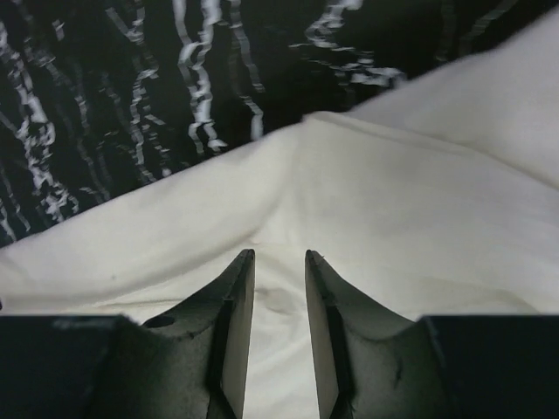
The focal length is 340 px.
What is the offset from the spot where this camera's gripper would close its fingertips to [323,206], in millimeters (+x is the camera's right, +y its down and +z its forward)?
(29, -24, 81)

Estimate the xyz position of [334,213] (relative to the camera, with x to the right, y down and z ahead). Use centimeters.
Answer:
(3.4, 0.0, 22.8)

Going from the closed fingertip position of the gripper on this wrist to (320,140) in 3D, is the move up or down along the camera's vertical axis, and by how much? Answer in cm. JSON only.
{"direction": "up", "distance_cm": 6.4}

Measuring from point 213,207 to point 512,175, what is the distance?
0.649 feet

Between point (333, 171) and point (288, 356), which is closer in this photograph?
point (333, 171)

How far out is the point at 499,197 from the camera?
0.630 feet

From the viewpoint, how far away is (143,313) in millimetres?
333

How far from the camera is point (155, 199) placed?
0.956ft

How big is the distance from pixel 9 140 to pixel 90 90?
0.141 m

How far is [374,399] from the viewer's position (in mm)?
54

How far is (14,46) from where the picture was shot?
326mm

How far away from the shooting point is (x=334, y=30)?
21.2 centimetres

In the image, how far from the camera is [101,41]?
0.284 m

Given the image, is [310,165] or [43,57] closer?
[310,165]

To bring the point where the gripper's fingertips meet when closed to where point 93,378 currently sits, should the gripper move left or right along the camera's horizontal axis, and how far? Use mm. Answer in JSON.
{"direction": "left", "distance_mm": 16}

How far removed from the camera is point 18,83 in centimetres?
33.6

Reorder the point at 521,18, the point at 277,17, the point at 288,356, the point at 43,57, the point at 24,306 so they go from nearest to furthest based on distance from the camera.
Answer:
1. the point at 521,18
2. the point at 277,17
3. the point at 288,356
4. the point at 43,57
5. the point at 24,306

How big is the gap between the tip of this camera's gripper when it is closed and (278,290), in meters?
0.120

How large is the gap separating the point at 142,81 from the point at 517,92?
26.1 cm

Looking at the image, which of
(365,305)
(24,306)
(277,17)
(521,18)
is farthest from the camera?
(24,306)

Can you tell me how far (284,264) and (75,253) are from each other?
0.794 feet

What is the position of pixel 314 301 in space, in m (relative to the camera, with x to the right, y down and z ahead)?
(0.010, 0.030, 0.114)

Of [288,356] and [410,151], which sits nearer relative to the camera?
[410,151]

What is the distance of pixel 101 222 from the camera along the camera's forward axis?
0.328 metres

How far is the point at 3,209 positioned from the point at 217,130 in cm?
31.5

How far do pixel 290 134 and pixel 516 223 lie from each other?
0.462 feet

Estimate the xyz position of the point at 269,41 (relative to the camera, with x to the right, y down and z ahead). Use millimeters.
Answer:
(-9, -116, 230)
